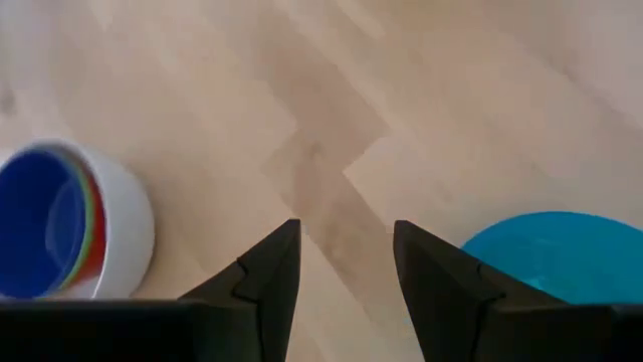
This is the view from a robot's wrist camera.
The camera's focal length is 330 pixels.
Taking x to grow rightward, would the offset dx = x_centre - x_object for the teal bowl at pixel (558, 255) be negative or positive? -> negative
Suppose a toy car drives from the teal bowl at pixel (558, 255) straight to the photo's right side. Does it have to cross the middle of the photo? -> no
